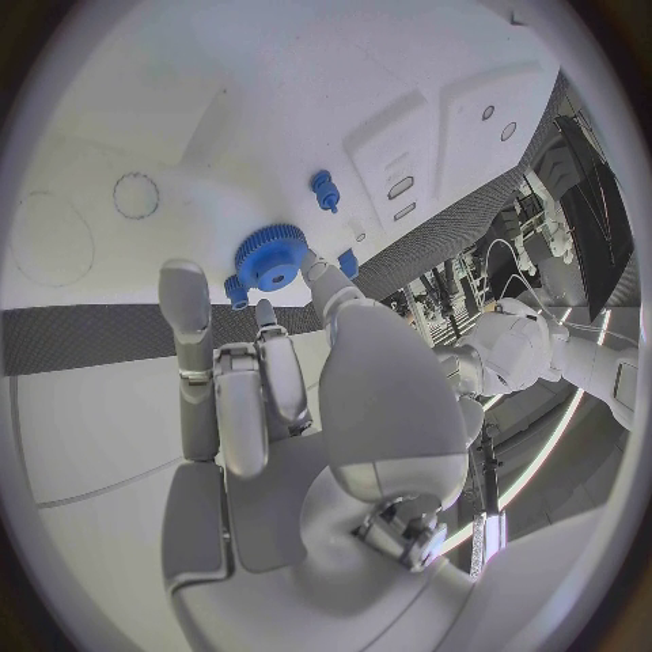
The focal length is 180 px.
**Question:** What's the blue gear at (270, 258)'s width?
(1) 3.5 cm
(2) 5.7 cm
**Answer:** (2) 5.7 cm

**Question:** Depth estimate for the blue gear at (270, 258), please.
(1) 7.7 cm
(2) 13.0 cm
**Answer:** (2) 13.0 cm

